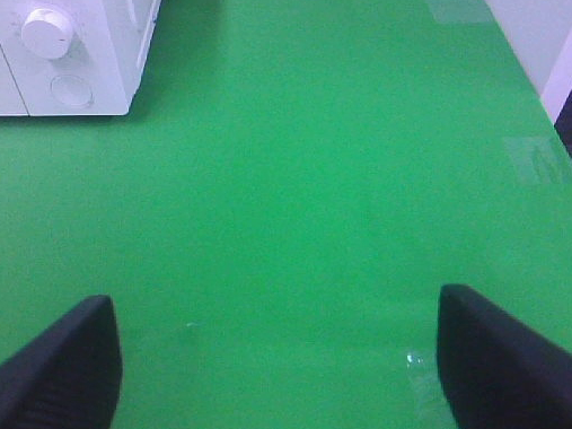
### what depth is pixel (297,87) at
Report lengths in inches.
22.5

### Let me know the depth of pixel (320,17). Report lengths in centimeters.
66.0

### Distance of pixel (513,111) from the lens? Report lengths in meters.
0.566

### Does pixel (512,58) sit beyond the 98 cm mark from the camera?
No

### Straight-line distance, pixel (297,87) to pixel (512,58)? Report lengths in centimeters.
24.4

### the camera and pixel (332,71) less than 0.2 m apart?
No

